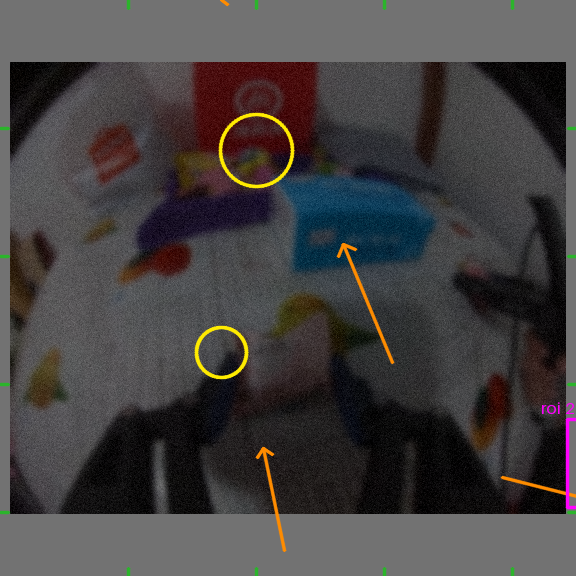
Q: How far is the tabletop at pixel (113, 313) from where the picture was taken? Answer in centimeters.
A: about 14.1 cm
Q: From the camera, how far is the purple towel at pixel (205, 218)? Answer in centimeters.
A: about 20.1 cm
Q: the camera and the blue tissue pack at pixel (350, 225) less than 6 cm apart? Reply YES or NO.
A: NO
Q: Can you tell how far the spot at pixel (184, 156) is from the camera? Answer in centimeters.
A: about 20.8 cm
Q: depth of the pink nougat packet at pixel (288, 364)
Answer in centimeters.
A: about 10.5 cm
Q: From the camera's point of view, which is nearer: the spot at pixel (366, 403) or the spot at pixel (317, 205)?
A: the spot at pixel (366, 403)
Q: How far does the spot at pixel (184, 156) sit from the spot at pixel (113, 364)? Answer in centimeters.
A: about 25.5 cm
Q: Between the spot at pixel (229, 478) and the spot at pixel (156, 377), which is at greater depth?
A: the spot at pixel (156, 377)
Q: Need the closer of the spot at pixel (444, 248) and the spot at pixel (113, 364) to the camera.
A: the spot at pixel (113, 364)
